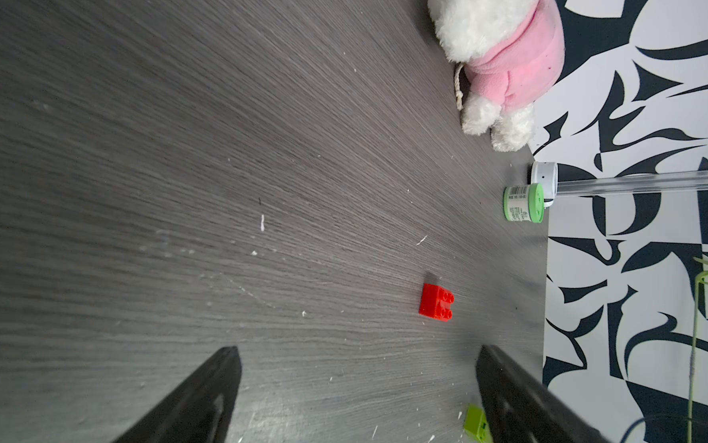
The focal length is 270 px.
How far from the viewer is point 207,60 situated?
0.144m

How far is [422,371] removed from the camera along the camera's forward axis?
29.8 centimetres

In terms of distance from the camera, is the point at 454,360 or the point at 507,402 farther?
the point at 454,360

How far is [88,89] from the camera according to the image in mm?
111

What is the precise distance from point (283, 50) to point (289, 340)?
18.3cm

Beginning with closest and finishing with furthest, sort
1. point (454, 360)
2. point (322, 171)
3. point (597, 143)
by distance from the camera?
point (322, 171), point (454, 360), point (597, 143)

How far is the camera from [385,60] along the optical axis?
253 millimetres

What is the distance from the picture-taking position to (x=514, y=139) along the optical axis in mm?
429

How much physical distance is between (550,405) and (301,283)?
14.6 cm

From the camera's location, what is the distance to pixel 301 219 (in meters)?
0.187

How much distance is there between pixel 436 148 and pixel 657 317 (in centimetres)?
74.5

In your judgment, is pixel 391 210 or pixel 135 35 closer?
pixel 135 35

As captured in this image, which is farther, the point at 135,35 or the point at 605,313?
the point at 605,313

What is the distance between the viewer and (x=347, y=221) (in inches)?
8.61

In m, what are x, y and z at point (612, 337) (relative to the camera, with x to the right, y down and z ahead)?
(0.636, 0.266, 0.673)

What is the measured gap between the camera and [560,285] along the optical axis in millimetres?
763

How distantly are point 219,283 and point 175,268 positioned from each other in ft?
0.077

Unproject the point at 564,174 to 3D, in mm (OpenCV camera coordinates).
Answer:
(618, -130, 787)

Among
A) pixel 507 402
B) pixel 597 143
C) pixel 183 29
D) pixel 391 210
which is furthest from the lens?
pixel 597 143

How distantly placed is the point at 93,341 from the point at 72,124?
8.6 cm

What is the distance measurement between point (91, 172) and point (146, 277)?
1.90 inches

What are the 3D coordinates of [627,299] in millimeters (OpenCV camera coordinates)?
(680, 180, 676)

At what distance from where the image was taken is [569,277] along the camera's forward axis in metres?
0.756
